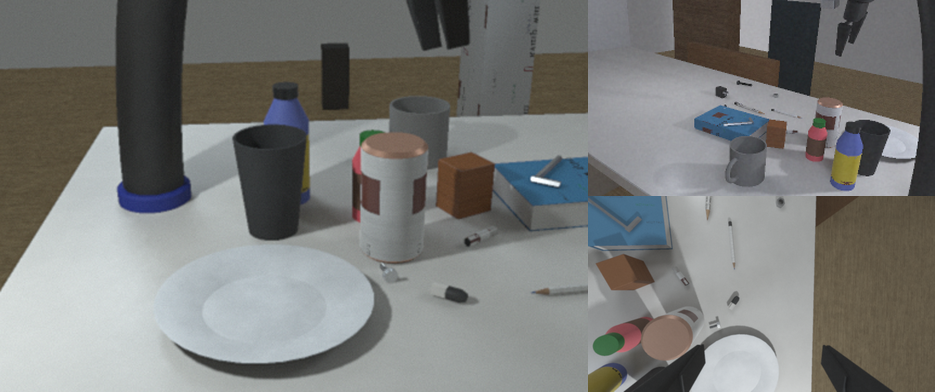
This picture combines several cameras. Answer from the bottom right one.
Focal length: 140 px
Q: i need the depth for the hex key at <614, 218>
Measure in millimeters. A rough figure will do. Digits only.
A: 251
Q: i need the depth for the block at <625, 272>
Measure in millimeters. A rough figure will do. Digits only.
A: 239
Q: i need the depth for the battery at <680, 275>
Measure in millimeters. A rough figure will do. Digits only.
A: 304
